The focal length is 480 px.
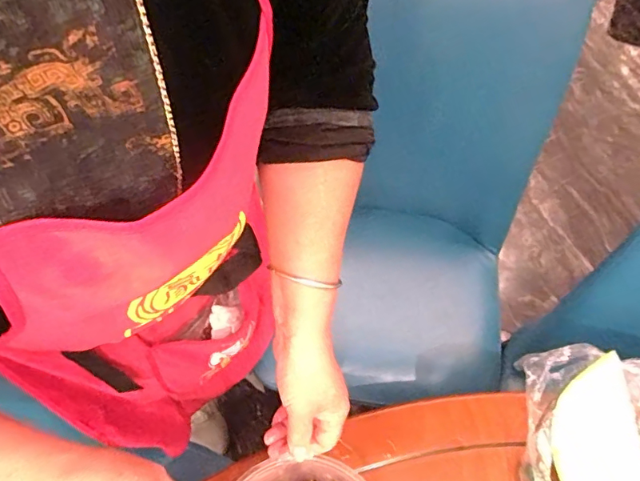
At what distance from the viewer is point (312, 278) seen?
1.354 ft

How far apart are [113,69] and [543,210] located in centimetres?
152.4

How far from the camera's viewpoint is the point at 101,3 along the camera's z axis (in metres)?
0.19

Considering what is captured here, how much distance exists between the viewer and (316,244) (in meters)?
0.41

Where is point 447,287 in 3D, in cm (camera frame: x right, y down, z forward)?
(23.4, 9.2, 89.6)

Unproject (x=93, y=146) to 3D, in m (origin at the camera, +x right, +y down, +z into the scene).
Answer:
(-0.102, -0.041, 0.217)

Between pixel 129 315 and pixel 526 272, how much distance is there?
4.215ft

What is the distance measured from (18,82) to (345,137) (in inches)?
9.88

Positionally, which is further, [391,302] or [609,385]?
[391,302]

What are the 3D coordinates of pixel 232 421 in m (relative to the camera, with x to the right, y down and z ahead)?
(-0.228, 0.472, 1.195)

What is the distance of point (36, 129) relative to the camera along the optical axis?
195 millimetres

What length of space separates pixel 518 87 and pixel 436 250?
299mm

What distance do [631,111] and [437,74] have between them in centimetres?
127.3

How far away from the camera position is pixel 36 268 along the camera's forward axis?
0.751 feet

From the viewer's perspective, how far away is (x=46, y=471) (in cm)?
31.5

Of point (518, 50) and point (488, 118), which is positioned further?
point (488, 118)

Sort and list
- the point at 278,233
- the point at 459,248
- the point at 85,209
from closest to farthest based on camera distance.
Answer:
the point at 85,209 → the point at 278,233 → the point at 459,248

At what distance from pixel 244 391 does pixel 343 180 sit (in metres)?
0.98

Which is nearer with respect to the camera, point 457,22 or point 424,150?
point 457,22

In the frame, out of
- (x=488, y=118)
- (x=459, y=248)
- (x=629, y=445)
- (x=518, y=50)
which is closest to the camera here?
(x=629, y=445)

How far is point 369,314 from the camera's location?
0.86 meters

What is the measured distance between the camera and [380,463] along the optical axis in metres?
0.51

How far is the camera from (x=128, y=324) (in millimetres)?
386
